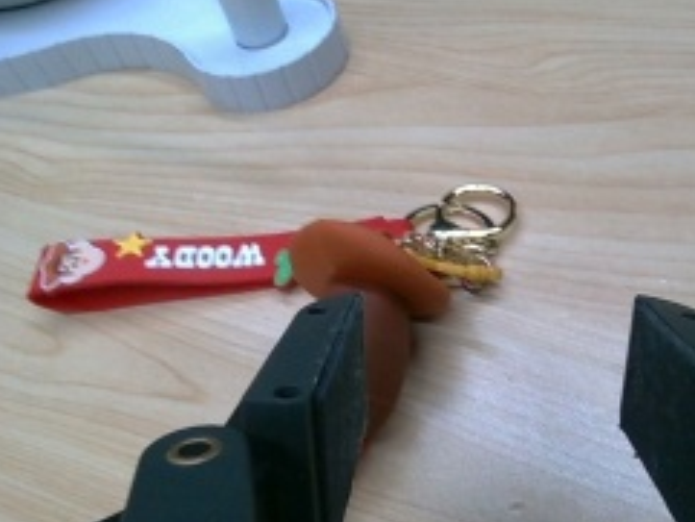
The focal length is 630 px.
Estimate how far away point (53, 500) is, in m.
0.15
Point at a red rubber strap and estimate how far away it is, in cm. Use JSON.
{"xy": [96, 272], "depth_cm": 17.6}
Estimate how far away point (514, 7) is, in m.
0.24
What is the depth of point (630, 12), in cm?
23.4
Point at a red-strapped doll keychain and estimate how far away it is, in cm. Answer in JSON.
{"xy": [390, 258], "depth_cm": 13.7}
